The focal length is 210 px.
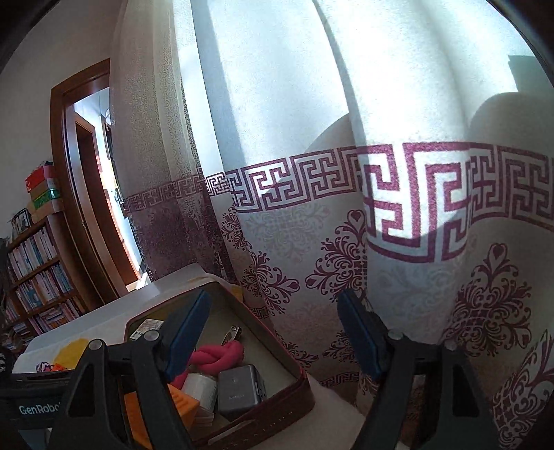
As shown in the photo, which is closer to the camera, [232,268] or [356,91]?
[356,91]

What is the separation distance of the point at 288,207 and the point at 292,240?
0.122ft

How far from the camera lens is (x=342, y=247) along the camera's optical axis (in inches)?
9.61

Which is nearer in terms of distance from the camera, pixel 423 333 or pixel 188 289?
pixel 423 333

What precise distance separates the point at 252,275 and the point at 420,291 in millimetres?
512

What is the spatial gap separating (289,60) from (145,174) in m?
0.472

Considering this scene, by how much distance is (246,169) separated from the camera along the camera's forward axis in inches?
8.26

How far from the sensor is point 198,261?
0.583 meters

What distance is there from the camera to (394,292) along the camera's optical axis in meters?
0.090

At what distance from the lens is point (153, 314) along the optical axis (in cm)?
29.1

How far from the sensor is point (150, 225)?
0.520 m

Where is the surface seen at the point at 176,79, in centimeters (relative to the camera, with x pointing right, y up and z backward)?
(-26.7, 43.6, -42.3)

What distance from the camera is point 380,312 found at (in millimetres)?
103

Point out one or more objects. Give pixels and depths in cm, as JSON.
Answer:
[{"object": "patterned curtain", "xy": [346, 225], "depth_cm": 23.3}]

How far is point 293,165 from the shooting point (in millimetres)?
202

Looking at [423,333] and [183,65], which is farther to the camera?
[183,65]

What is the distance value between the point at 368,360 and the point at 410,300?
38 mm

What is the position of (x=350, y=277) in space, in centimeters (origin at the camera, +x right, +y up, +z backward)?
(10.0, -5.2, -25.8)
